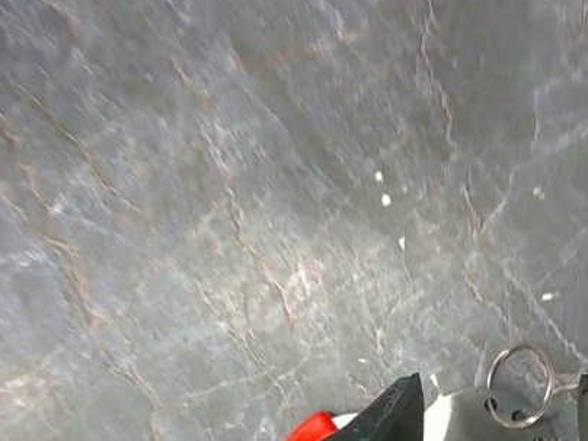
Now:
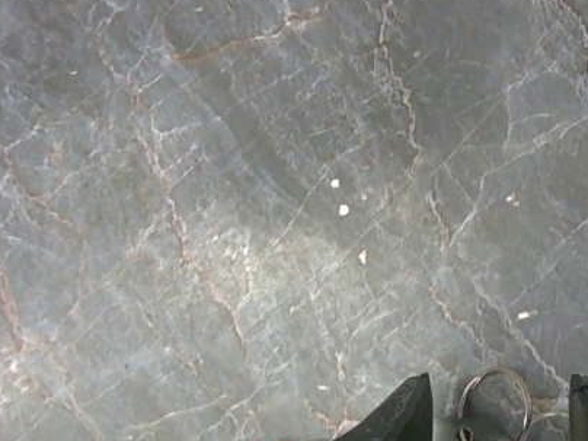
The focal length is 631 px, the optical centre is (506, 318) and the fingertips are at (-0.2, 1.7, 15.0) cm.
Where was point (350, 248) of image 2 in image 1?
[391, 234]
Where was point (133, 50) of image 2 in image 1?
[201, 57]
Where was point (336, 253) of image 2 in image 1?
[378, 239]
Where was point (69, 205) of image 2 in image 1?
[139, 194]
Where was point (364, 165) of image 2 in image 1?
[405, 160]
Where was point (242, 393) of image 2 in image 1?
[289, 365]
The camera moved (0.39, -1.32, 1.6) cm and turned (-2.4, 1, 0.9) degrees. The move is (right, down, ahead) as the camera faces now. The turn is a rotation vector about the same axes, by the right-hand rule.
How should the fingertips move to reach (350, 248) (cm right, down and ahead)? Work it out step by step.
Match in image 1: (391, 234)
Lens distortion: small
With the camera's turn undone = (391, 234) rotated by (2.4, -1, -0.9) degrees = (377, 209)
Shift in y = 209 − 248 = -39 px
Pixels from centre = 209 − 318 = -109 px
Depth = (focal length × move down − pixels from centre × move ahead) / shift = (631 × (-1.32) − (-109) × 1.6) / (-39) = (-832.92 − (-174.4)) / (-39) = -658.52 / (-39) = 16.9 cm
Right of the camera = (x − centre x) × depth / focal length = (350 − 506) × 16.9 / 631 = -4.2 cm
Down from the camera = (y − centre y) × depth / focal length = (248 − 318) × 16.9 / 631 = -1.9 cm
From the fingertips = (right, down, depth) − fingertips = (-4.2, -1.9, 16.9) − (-0.2, 1.7, 15.0) = (-4.0, -3.6, 1.9) cm
Would closing now pinch that exact spot? no
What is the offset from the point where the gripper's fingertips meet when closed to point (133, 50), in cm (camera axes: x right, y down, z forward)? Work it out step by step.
Match in image 1: (201, 57)
Lens distortion: small
With the camera's turn undone = (201, 57) rotated by (2.4, -1, -0.9) degrees = (177, 28)
Shift in x = 177 − 133 = 44 px
Pixels from centre = 177 − 506 = -329 px
Depth = (focal length × move right − pixels from centre × move ahead) / shift = (631 × 0.39 − (-329) × 1.6) / 44 = (246.09 − (-526.4)) / 44 = 772.49 / 44 = 17.6 cm
Right of the camera ≈ -10.6 cm
Down from the camera ≈ -7.5 cm
From the fingertips = (right, down, depth) − fingertips = (-10.6, -7.5, 17.6) − (-0.2, 1.7, 15.0) = (-10.4, -9.2, 2.6) cm
Would closing now pinch that exact spot? no
